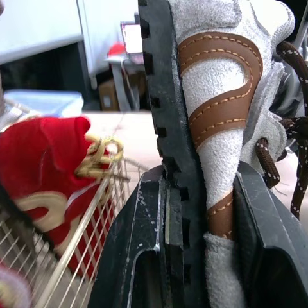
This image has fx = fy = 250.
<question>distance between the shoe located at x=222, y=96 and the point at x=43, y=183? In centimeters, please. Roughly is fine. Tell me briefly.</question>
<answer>Just about 14 centimetres.</answer>
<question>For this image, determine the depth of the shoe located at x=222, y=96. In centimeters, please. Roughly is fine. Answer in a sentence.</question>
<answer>The camera is 7 centimetres from the shoe located at x=222, y=96.</answer>
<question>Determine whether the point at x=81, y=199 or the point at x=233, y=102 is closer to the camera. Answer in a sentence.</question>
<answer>The point at x=233, y=102 is the nearer one.</answer>
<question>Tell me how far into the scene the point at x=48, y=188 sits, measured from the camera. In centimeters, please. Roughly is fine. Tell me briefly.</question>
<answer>Estimated at 17 centimetres.</answer>
